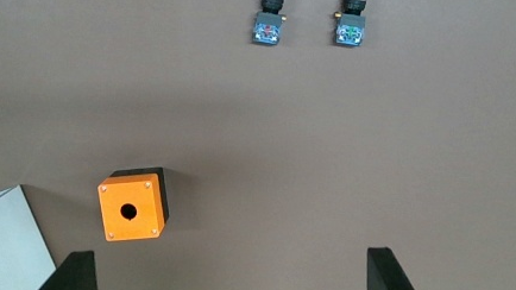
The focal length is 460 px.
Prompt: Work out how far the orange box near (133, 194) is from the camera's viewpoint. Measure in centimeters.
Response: Approx. 59.4 centimeters.

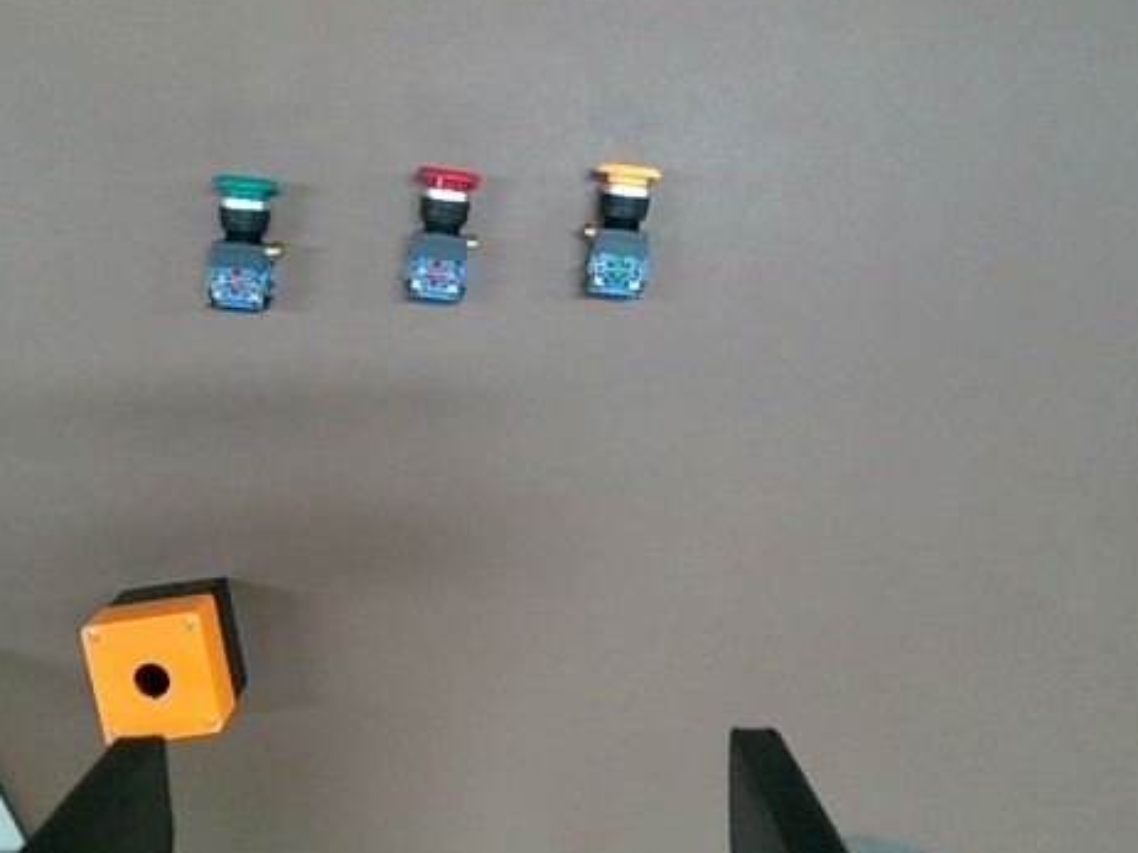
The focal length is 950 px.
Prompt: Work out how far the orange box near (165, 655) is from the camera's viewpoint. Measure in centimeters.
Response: Approx. 56.2 centimeters.

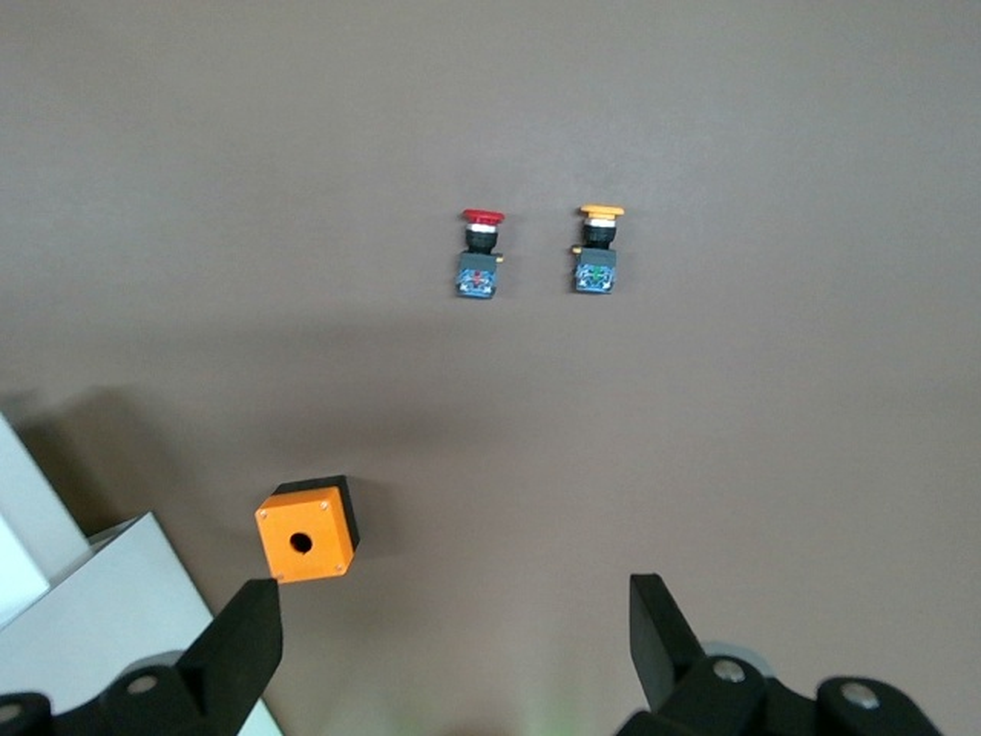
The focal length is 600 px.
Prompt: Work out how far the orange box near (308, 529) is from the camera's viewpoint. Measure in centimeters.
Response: Approx. 55.3 centimeters.

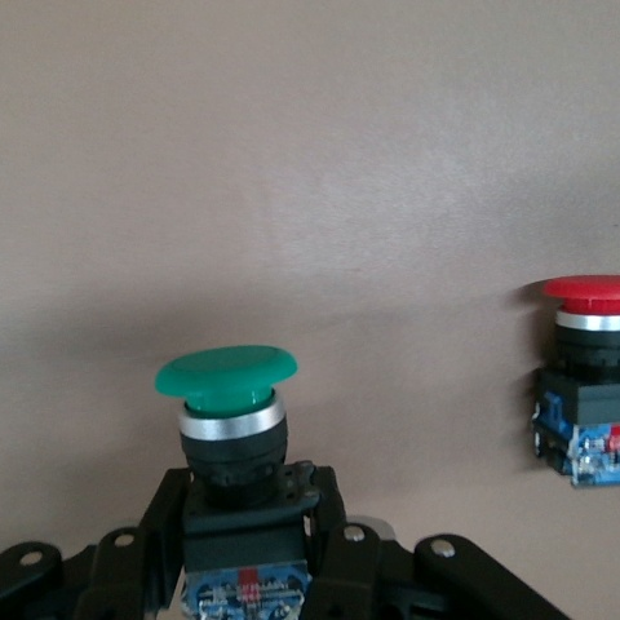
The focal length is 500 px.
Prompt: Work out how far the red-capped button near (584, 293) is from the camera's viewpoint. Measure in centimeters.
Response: Approx. 18.0 centimeters.

